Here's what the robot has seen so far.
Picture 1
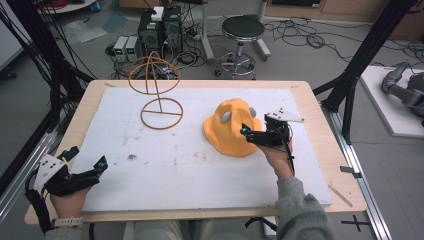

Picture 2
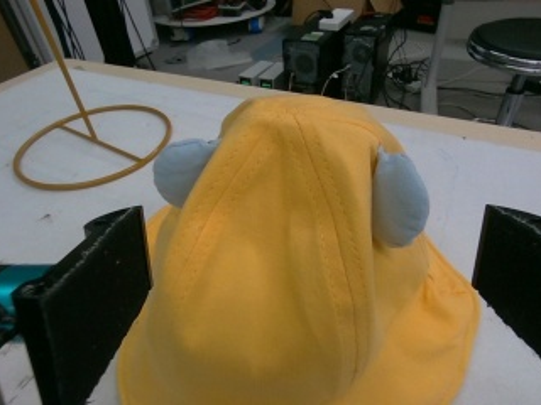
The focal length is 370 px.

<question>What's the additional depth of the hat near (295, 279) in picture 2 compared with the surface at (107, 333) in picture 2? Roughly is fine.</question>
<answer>About 63 mm.</answer>
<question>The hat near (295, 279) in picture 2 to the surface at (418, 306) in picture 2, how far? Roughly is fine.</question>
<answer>About 91 mm.</answer>
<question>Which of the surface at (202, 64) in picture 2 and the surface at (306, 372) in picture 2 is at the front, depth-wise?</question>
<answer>The surface at (306, 372) in picture 2.</answer>
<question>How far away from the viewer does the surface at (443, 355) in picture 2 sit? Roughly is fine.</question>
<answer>About 181 mm.</answer>
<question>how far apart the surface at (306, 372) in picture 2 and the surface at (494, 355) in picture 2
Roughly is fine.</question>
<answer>About 115 mm.</answer>
